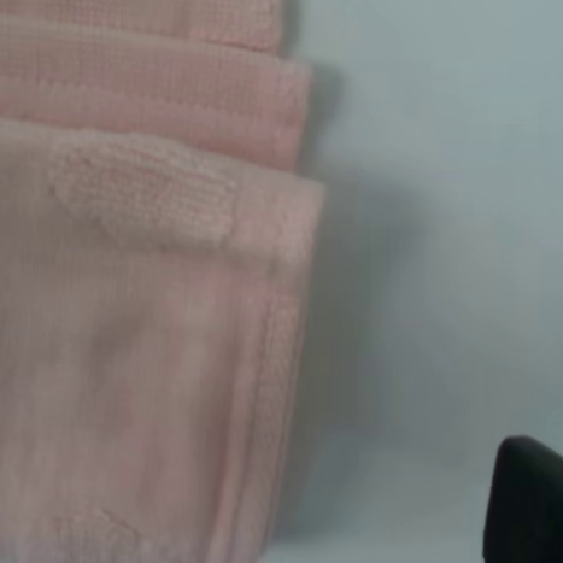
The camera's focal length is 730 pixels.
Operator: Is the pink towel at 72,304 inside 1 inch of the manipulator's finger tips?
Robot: nope
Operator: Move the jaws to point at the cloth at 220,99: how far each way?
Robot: 0.2 inches to the right; 1.8 inches up
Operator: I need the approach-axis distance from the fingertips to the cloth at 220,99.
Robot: 3.1 inches
